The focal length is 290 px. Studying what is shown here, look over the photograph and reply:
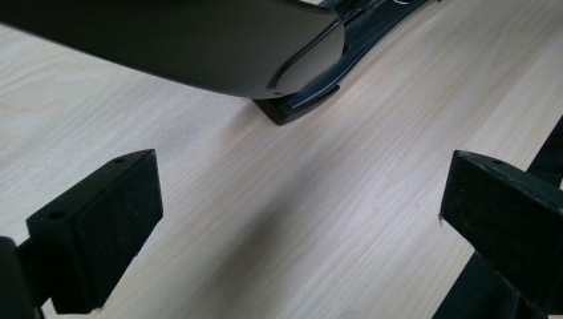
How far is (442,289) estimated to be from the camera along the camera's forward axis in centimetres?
17.0

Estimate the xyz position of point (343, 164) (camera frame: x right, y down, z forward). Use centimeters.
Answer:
(3.9, 0.3, 18.1)

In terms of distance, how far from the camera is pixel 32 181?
148 mm

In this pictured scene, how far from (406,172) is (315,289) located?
9.4 centimetres

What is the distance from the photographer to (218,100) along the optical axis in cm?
17.9

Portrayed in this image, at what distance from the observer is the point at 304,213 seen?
0.168 meters

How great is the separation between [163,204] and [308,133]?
94mm

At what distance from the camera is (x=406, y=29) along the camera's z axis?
22.3 cm

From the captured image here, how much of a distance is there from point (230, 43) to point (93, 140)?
13.2 centimetres

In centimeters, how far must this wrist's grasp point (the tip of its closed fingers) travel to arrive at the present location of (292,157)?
6.5

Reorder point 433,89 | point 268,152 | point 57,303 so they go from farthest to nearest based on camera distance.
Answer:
point 433,89 > point 268,152 > point 57,303

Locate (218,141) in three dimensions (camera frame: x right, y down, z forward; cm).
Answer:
(-3.7, -1.1, 17.1)

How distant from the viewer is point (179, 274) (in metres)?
0.148

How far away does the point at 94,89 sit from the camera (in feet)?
0.549

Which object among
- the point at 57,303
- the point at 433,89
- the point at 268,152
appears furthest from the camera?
the point at 433,89

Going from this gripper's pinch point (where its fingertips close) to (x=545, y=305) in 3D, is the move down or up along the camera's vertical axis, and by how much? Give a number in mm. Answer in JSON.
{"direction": "down", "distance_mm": 30}

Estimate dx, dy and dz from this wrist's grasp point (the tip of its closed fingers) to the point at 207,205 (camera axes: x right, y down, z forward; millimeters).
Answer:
(-51, 23, 49)

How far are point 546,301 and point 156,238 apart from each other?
0.499 feet

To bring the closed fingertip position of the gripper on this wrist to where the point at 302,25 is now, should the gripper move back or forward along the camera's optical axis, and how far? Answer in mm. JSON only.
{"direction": "back", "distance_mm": 27}

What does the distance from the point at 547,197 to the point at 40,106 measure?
0.220 meters

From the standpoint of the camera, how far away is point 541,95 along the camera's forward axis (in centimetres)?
22.9

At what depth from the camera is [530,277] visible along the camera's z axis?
6.6cm

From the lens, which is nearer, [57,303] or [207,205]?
[57,303]

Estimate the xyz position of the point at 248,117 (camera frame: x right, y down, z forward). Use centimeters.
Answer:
(-2.0, -2.6, 17.9)

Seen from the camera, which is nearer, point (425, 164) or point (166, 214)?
point (166, 214)

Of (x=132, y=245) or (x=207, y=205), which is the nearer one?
(x=132, y=245)

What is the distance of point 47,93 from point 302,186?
0.155 metres
